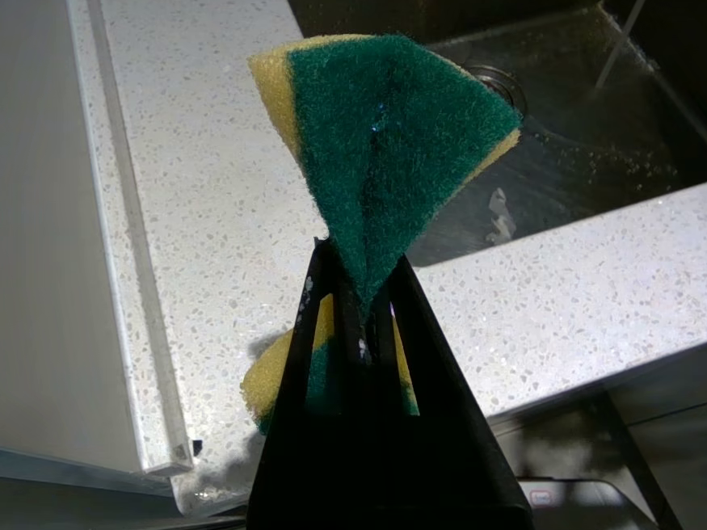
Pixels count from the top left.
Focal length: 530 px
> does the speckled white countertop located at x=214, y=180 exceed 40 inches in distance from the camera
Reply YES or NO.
NO
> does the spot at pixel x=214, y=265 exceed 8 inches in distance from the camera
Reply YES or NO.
YES
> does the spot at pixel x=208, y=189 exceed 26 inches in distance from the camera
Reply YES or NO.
NO
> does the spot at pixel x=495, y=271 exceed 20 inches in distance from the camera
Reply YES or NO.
NO
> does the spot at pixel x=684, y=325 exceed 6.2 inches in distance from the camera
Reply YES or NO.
YES
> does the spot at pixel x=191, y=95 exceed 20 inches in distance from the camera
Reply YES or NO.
NO
